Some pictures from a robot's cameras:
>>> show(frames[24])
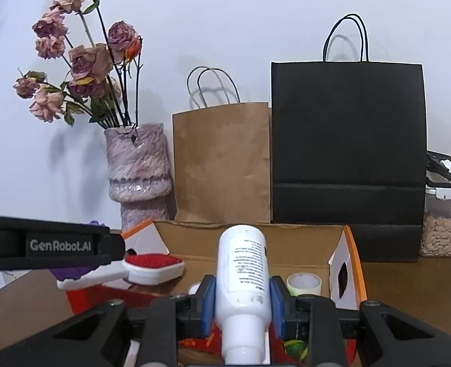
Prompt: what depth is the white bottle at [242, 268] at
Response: 13.2 centimetres

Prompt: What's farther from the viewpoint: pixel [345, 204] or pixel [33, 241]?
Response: pixel [345, 204]

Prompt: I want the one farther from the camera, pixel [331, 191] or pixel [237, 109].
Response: pixel [237, 109]

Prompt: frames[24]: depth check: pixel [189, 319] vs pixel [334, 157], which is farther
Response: pixel [334, 157]

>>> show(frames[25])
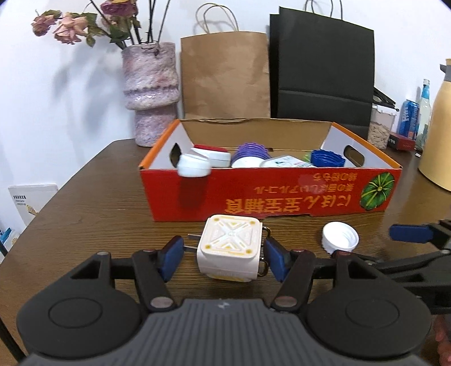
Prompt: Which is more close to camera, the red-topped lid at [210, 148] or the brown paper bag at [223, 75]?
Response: the red-topped lid

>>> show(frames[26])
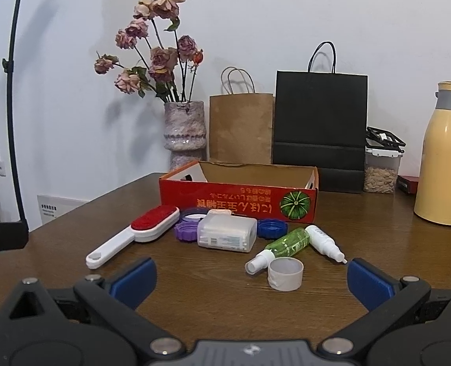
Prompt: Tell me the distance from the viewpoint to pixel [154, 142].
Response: 103.8 centimetres

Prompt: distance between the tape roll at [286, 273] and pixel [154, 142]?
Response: 79.6 centimetres

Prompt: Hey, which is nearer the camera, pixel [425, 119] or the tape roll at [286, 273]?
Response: the tape roll at [286, 273]

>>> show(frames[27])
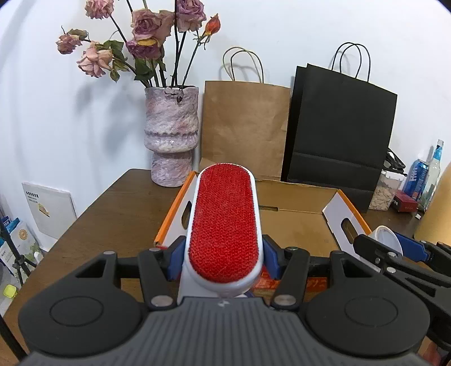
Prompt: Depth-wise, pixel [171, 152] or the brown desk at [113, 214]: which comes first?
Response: the brown desk at [113, 214]

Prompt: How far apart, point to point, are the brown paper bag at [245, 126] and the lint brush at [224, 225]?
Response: 37.3 centimetres

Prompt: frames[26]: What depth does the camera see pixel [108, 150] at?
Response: 110.7 centimetres

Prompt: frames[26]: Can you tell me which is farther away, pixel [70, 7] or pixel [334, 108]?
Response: pixel [70, 7]

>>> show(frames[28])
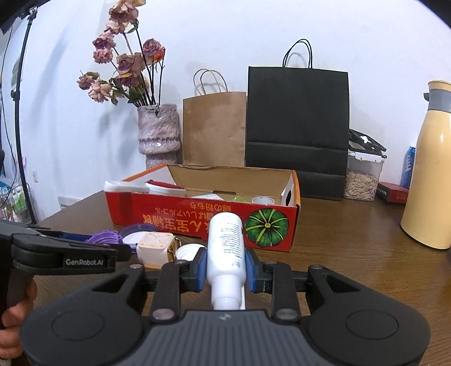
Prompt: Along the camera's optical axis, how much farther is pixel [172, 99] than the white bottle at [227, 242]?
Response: 49.3 centimetres

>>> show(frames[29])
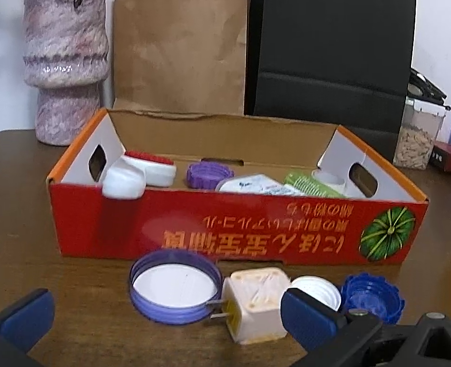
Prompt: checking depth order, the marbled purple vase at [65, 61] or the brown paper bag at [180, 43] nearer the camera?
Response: the marbled purple vase

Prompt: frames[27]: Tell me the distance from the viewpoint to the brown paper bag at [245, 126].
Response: 47.2 centimetres

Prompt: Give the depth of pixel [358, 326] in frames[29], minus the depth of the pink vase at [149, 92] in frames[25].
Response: -30.8 centimetres

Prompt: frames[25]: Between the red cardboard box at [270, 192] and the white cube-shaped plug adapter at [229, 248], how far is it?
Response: 10.3 centimetres

